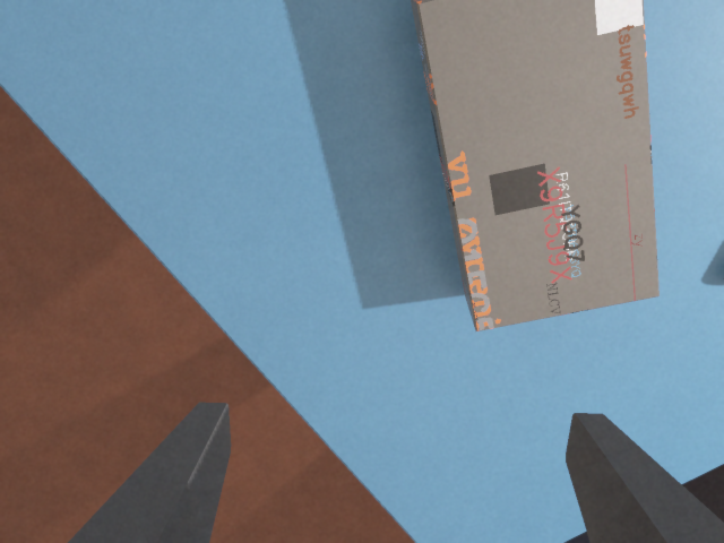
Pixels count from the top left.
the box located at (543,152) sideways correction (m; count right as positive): 0.059
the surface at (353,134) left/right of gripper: left
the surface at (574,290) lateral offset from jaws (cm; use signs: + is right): 7.8
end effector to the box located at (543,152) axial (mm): 116
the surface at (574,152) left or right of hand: right
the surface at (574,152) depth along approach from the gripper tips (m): 0.116
